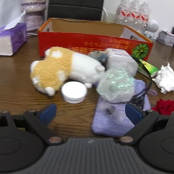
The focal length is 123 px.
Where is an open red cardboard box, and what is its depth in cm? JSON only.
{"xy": [92, 46], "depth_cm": 32.3}
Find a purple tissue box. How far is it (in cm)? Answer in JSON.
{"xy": [5, 43], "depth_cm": 27.4}
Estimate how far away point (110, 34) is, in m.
0.55
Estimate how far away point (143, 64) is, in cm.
31.7
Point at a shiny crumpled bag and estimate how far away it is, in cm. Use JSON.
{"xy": [115, 87], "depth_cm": 17.9}
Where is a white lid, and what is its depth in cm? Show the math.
Pixel: (74, 92)
Opposite edges: (61, 92), (87, 92)
Apparent span = 87 - 61 = 26 px
True span ≈ 4.3 cm
Depth = focal length × true span / apparent span = 123 × 4.3 / 26 = 20.3 cm
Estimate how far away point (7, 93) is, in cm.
19.0
